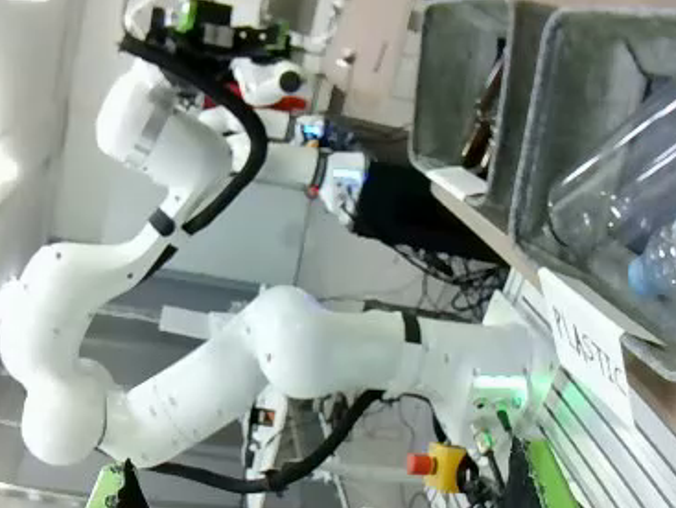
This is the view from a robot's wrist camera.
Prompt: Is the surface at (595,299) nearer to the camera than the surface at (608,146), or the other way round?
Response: Between the surface at (595,299) and the surface at (608,146), the nearer to the camera turns out to be the surface at (595,299).

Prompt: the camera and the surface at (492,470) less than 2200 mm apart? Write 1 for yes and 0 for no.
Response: 1

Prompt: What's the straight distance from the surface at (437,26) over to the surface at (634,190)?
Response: In the real scene, the surface at (437,26) and the surface at (634,190) are separated by 423 mm, point to point.

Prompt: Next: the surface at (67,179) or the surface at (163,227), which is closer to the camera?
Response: Out of the surface at (67,179) and the surface at (163,227), closest to the camera is the surface at (163,227).

